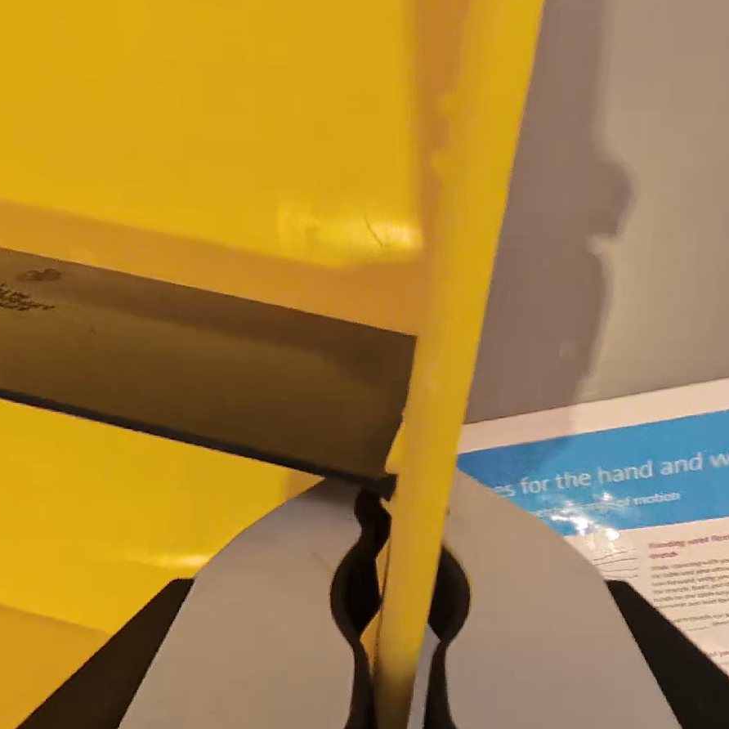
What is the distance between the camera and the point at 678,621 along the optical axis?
294mm

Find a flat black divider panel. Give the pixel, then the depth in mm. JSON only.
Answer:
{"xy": [3, 316], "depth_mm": 146}

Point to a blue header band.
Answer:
(720,470)

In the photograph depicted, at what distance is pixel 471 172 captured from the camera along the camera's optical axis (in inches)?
3.06

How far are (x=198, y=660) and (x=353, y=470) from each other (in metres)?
0.036

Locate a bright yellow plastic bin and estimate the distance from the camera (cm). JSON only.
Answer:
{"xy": [87, 20], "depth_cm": 16.7}

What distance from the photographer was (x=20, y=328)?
0.141m

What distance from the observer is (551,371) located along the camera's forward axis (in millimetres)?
279

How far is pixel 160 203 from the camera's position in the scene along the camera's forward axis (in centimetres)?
17.4

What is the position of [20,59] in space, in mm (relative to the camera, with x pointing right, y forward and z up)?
(-77, 174, 65)

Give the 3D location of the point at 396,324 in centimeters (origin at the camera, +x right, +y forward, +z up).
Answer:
(0.9, 16.6, 0.8)

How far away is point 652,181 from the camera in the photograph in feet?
0.832

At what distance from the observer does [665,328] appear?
265mm

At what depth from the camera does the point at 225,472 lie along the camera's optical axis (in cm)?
19.3
